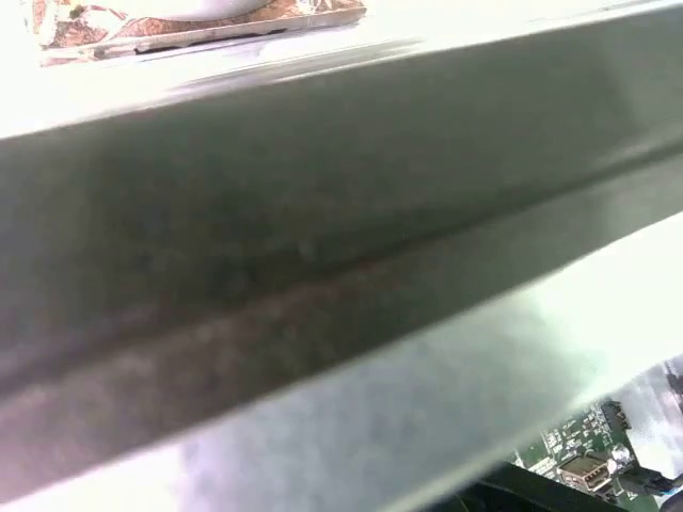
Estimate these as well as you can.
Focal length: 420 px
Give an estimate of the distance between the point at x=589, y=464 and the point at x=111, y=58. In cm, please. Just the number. 27.8
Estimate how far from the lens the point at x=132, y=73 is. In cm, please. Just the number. 19.3
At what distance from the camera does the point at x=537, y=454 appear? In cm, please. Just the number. 18.4
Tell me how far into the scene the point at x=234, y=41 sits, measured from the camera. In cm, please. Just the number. 20.7
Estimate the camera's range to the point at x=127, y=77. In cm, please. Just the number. 19.3
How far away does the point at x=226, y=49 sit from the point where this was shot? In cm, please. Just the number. 20.6
